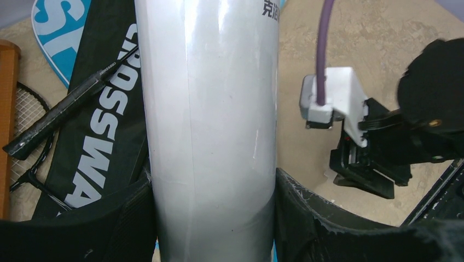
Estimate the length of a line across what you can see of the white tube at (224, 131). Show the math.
True span ≈ 5.5 cm
Edge pixels: (147, 131), (275, 131)
Apparent span = 275 - 147 = 128 px
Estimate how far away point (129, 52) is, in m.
0.400
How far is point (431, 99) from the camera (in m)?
0.139
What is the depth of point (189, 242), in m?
0.098
